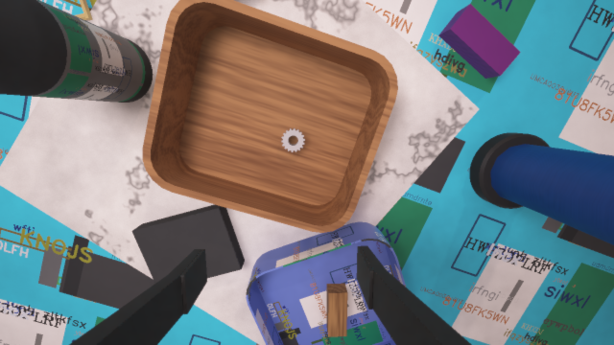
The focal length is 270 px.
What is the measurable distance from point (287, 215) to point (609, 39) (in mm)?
410

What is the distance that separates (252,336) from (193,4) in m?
0.396

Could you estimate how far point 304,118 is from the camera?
0.304m

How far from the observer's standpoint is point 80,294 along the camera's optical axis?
13.67 inches

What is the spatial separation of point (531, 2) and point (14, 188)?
622 millimetres

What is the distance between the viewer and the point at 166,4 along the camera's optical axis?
0.913 feet

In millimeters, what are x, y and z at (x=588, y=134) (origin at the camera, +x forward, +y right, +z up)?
(323, 341, 46)

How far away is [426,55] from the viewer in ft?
0.976

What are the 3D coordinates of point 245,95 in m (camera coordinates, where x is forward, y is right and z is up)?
(0.297, -0.069, 0.086)

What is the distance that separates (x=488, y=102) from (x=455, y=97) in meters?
0.041

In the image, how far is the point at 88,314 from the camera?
0.354 m

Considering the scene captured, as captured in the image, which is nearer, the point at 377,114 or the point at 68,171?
the point at 377,114

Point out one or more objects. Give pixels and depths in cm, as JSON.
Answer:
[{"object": "gear", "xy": [289, 144], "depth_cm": 29.7}, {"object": "box", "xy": [187, 236], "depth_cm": 31.0}, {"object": "bin", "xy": [248, 107], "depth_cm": 30.0}, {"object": "block", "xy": [337, 310], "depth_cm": 33.7}, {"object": "bottle", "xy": [67, 57], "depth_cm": 18.5}, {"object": "tray", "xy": [303, 287], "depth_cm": 35.1}]

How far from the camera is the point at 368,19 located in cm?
28.7

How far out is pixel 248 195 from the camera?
28.8 cm

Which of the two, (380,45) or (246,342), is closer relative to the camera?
(380,45)

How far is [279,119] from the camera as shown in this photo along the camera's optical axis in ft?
0.996

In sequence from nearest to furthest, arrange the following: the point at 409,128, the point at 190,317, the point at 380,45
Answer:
the point at 380,45 → the point at 409,128 → the point at 190,317
